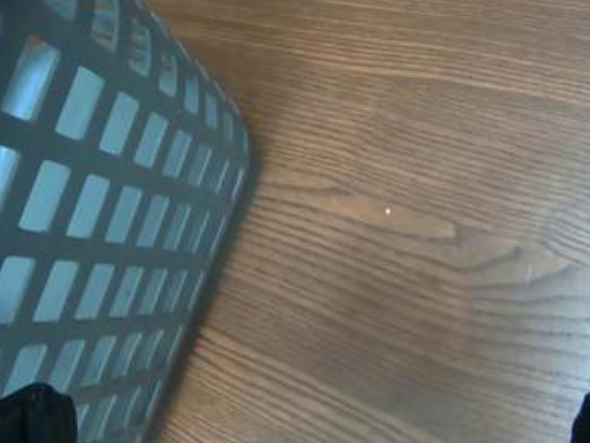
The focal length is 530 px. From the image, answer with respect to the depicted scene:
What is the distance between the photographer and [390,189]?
1.110 ft

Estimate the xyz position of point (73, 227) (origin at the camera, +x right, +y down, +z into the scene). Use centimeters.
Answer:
(-8.7, 0.2, 21.1)

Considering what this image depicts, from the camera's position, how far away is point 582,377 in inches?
11.01

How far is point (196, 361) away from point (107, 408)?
0.097 metres

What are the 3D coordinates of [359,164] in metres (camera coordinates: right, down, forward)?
(0.043, -0.038, 0.349)

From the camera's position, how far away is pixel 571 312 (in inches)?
11.31

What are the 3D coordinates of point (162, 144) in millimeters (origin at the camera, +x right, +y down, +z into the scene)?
(-61, -35, 246)

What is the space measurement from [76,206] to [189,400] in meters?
0.207

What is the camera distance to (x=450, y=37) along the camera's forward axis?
0.341m

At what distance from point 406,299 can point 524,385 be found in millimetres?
82

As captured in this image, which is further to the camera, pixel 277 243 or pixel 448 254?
pixel 277 243

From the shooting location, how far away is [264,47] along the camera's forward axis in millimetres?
392

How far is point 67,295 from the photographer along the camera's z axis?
0.723 ft

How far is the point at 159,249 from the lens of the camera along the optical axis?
0.895ft

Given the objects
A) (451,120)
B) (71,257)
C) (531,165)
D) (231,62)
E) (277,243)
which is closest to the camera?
(71,257)

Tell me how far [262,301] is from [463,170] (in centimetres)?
15.7

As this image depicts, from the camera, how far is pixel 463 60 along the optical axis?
1.098ft

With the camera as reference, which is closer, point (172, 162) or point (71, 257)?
point (71, 257)

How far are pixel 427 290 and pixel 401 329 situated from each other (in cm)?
2.9

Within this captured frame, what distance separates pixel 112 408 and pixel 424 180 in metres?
0.225

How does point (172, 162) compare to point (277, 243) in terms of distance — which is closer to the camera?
point (172, 162)

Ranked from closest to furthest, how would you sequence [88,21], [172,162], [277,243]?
[88,21]
[172,162]
[277,243]

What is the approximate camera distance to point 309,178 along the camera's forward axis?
361mm
